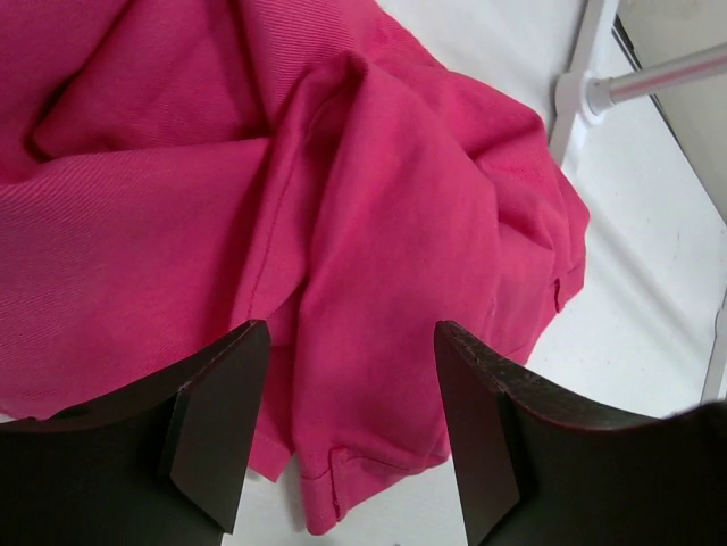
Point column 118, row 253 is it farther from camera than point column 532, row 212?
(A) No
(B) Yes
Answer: (A)
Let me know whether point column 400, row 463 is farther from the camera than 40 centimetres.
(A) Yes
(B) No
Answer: (B)
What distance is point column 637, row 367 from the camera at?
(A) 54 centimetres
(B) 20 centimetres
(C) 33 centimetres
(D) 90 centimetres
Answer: (A)
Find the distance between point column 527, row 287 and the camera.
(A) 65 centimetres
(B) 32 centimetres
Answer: (B)
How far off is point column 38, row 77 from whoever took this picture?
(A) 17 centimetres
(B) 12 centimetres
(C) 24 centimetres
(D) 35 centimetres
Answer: (A)
